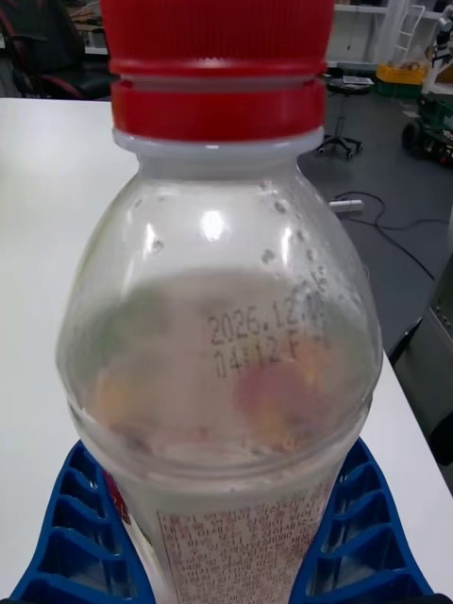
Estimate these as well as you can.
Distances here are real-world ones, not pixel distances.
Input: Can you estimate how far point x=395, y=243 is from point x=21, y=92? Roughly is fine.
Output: 2.4 m
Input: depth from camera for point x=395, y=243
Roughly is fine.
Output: 2.0 m
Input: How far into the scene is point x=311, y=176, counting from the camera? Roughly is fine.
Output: 2.7 m
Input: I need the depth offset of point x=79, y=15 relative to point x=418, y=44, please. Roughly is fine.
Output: -1.4 m
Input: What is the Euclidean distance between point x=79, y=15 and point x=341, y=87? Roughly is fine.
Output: 2.0 m
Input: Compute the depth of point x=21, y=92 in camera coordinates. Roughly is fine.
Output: 2.3 m
